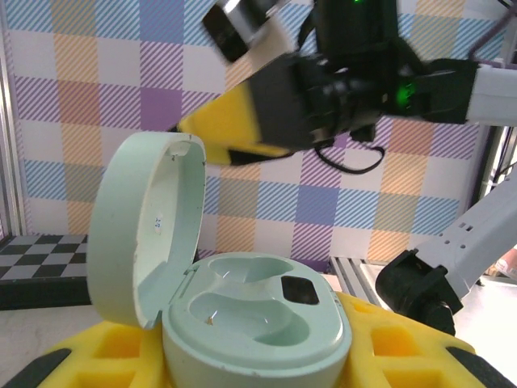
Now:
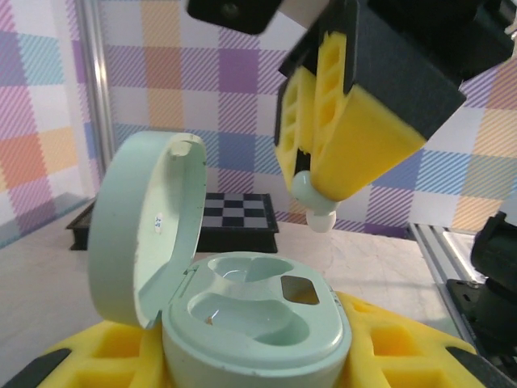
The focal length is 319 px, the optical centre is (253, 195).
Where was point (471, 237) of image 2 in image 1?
[382, 267]
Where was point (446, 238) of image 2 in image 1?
[362, 270]
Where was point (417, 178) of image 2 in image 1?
[335, 214]
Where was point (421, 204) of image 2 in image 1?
[339, 239]
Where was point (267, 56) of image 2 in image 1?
[191, 97]
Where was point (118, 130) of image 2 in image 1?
[26, 167]
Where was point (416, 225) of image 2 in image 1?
[336, 258]
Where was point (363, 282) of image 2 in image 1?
hidden
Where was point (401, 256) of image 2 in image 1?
hidden
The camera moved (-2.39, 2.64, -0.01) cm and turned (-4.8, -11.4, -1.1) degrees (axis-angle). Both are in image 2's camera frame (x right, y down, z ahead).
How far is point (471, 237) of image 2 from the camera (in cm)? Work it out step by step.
In image 1: (382, 267)
Lens distortion: small
With the camera's turn undone = (382, 267) rotated by (4.8, 11.4, 1.1) degrees = (459, 249)
Shift in x = 459 − 471 = -12 px
Pixels from centre = 459 − 253 = 206 px
Depth = (focal length × move right − pixels from centre × move ahead) / shift = (319 × (-2.39) − 206 × (-0.01)) / (-12) = (-762.41 − (-2.06)) / (-12) = -760.35 / (-12) = 63.4 cm
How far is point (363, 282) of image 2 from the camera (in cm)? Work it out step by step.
In image 1: hidden, so can't triangulate
Depth ≈ 48.7 cm
